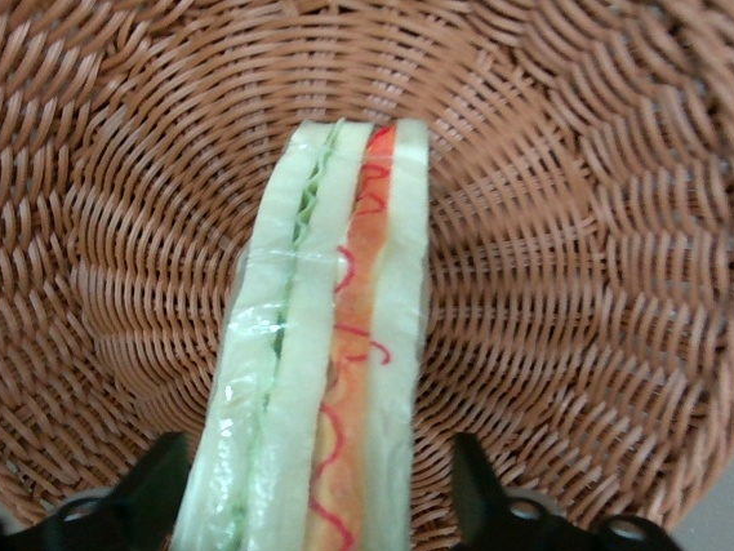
**Question:** So how far away from us is the spot at pixel (485, 533) in this picture? I need it in centimeters. Return JSON.
**Answer:** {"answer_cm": 10.0}

**Question:** How far away from the viewer does the basket at (563, 227) sit? I need it in centimeters. Return JSON.
**Answer:** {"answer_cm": 18.5}

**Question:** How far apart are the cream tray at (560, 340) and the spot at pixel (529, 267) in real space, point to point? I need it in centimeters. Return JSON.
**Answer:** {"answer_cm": null}

**Question:** In this picture, how far from the camera is the spot at pixel (188, 56)? I need it in centimeters. Return JSON.
**Answer:** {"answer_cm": 18.3}

**Question:** Tell me the distance from the viewpoint to the sandwich at (330, 355). I need it in centimeters. Return JSON.
**Answer:** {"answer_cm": 11.8}

